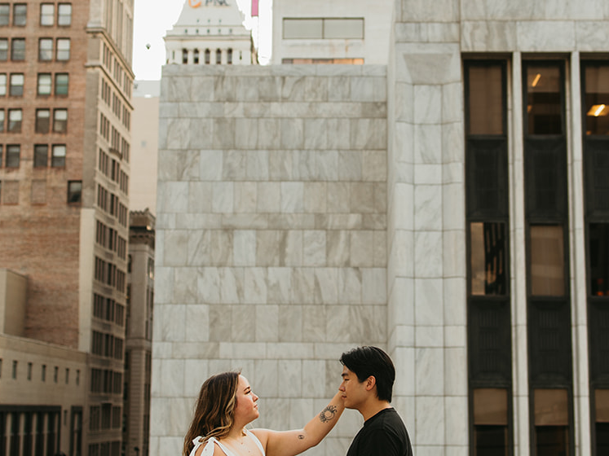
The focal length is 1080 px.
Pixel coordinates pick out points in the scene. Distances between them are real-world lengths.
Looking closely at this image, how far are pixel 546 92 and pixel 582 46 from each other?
1.50 m

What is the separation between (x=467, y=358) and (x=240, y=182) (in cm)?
968

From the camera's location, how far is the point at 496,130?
1127 inches

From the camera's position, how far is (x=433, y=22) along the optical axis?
2836 cm

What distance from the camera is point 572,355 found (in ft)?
89.7

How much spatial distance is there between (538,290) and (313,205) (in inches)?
320

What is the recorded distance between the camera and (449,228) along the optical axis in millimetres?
27772

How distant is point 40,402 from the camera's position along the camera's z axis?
2901 inches

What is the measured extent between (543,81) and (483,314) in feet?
21.1

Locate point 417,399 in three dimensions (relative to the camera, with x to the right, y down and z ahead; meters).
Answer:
(2.80, 4.25, 26.94)

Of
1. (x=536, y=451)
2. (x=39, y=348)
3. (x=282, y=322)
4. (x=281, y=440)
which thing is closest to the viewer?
(x=281, y=440)

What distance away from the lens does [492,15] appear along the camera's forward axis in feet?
92.8

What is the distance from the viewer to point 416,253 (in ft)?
90.7

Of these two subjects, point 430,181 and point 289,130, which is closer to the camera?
point 430,181

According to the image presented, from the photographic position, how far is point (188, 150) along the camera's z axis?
110ft

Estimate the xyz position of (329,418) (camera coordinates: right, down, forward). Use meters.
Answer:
(0.17, 1.26, 7.18)

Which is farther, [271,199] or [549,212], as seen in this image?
[271,199]

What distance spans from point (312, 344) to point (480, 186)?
7479 mm

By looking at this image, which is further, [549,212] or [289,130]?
[289,130]

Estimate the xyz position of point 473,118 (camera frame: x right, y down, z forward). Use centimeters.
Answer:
(452, -294, 2872)

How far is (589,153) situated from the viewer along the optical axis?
28.2 meters

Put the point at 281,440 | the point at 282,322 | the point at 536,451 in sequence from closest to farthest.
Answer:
the point at 281,440 < the point at 536,451 < the point at 282,322

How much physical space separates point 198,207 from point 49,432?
4726cm
